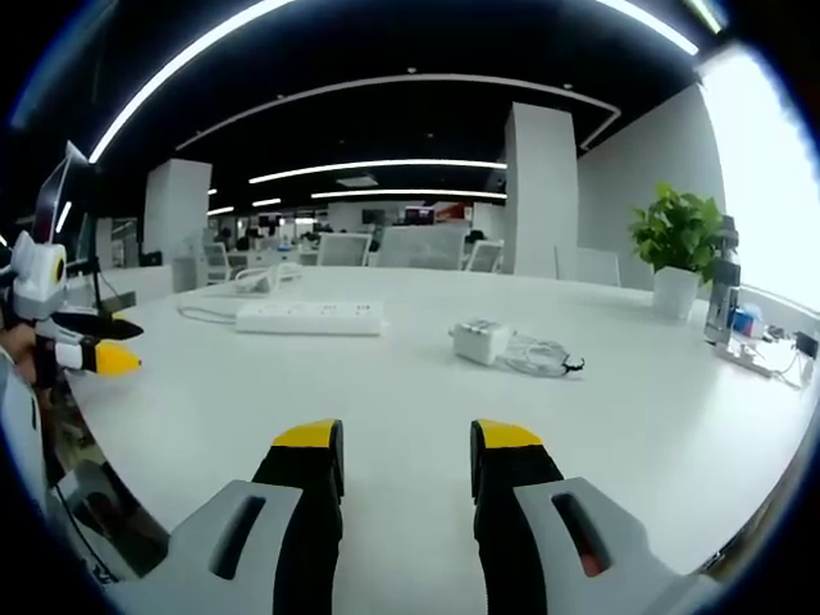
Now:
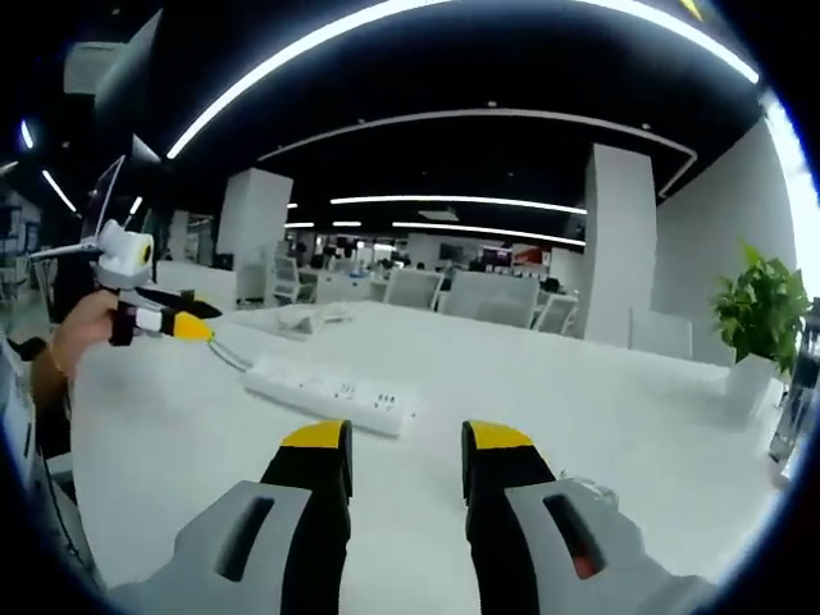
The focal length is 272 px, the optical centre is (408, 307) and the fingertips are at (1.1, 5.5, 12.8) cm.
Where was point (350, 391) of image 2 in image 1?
[332, 308]
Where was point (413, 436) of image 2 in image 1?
[391, 337]
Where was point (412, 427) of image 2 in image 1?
[389, 331]
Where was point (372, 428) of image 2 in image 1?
[355, 333]
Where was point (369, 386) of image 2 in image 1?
[346, 303]
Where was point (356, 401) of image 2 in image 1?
[339, 314]
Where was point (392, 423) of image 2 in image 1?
[372, 325]
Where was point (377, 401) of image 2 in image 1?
[357, 310]
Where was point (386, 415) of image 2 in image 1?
[366, 321]
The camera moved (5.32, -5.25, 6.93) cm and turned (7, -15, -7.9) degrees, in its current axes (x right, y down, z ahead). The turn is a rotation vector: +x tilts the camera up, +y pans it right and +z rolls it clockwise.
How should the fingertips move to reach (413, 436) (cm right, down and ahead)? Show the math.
Match in image 1: (391, 337)
Lens distortion: too large to triangulate
Estimated depth ≈ 25.4 cm
Right of the camera ≈ 0.5 cm
Down from the camera ≈ 13.1 cm
From the fingertips = (right, down, depth) - fingertips = (0.5, 13.1, 25.4) - (1.1, 5.5, 12.8) = (-0.6, 7.6, 12.6) cm
Between the fingers? no
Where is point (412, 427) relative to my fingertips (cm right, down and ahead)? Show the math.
Match in image 1: (389, 331)
Lens distortion: too large to triangulate
Estimated depth ≈ 26.9 cm
Right of the camera ≈ 0.4 cm
Down from the camera ≈ 12.8 cm
From the fingertips = (right, down, depth) - fingertips = (0.4, 12.8, 26.9) - (1.1, 5.5, 12.8) = (-0.7, 7.3, 14.1) cm
Between the fingers? no
